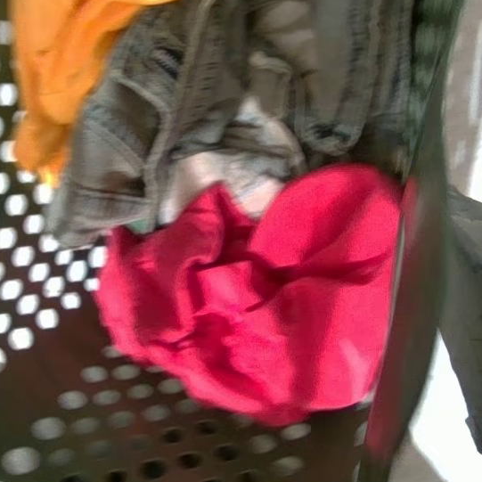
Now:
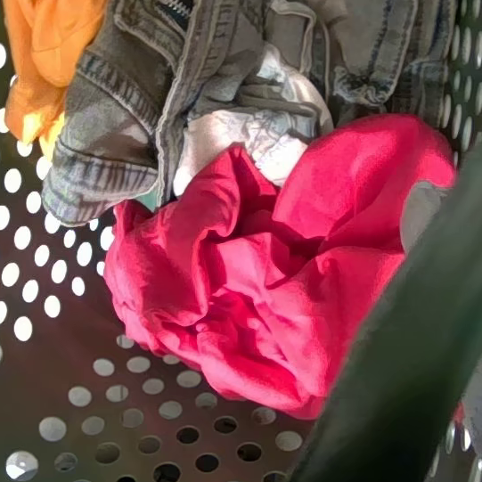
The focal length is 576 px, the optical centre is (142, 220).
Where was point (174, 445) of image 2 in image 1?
[158, 444]
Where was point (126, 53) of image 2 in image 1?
[124, 101]
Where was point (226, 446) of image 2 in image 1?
[205, 447]
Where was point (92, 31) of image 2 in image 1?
[94, 81]
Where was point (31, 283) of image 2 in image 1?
[29, 298]
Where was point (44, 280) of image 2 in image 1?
[40, 294]
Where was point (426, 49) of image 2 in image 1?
[384, 105]
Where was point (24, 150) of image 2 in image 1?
[27, 177]
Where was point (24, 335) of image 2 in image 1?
[22, 344]
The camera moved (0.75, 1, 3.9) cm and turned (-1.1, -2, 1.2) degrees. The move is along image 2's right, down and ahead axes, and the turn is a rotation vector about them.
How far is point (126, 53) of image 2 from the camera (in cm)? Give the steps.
In image 1: (124, 101)
Lens distortion: small
With the camera's turn undone = (124, 101) rotated by (1.1, 2, -1.2) degrees = (141, 90)
Disparity in y = 90 - 53 = 37 px
Pixels from centre = 90 - 220 = -130 px
Depth = (focal length * move down - pixels from centre * move ahead) / disparity = (576 * 1 - (-130) * 3.9) / 37 = (576 - (-507)) / 37 = 1083 / 37 = 29.3 cm
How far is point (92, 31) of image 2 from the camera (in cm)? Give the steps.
In image 1: (94, 81)
Lens distortion: small
With the camera's turn undone = (94, 81) rotated by (1.1, 2, -1.2) degrees = (111, 70)
Disparity in y = 70 - 31 = 39 px
Pixels from centre = 70 - 220 = -150 px
Depth = (focal length * move down - pixels from centre * move ahead) / disparity = (576 * 1 - (-150) * 3.9) / 39 = (576 - (-585)) / 39 = 1161 / 39 = 29.8 cm
